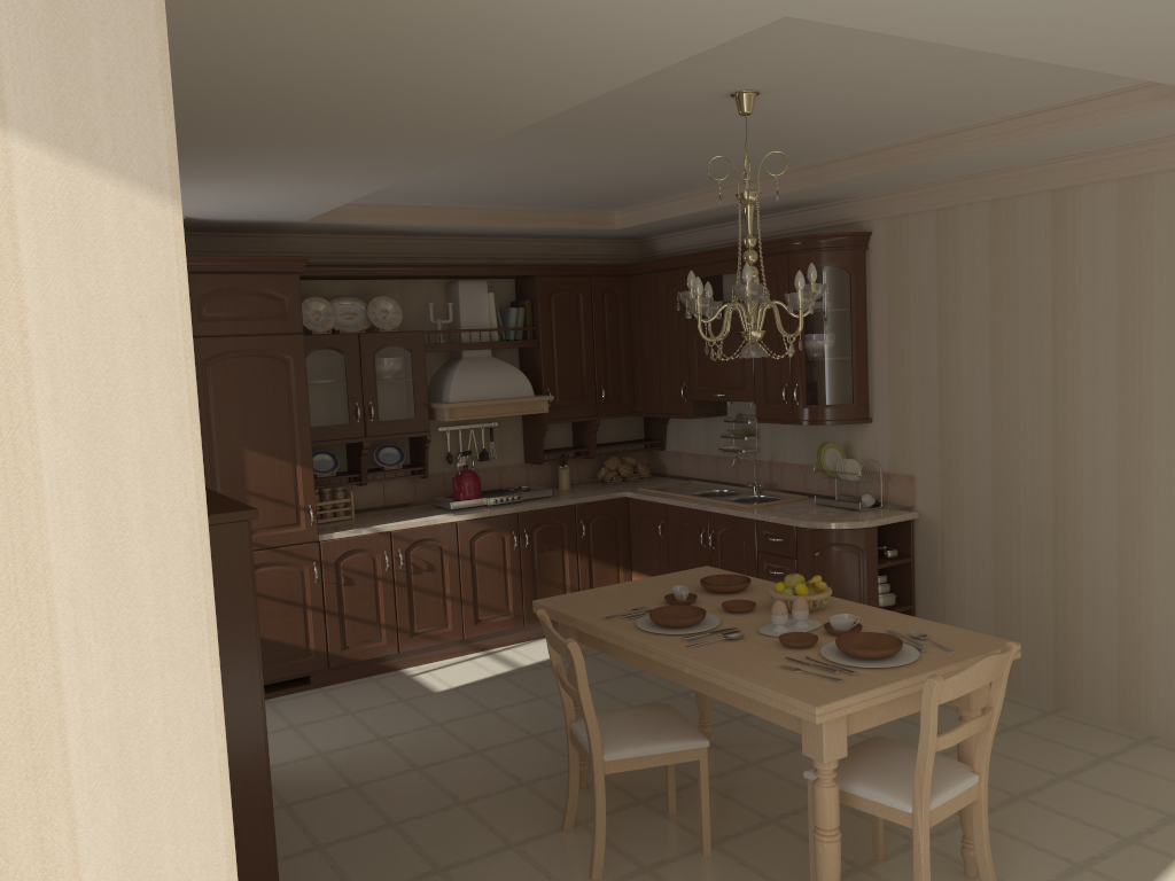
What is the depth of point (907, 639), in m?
3.328
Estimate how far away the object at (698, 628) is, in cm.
362.7
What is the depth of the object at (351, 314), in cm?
596.3
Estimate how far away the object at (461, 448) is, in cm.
651.2
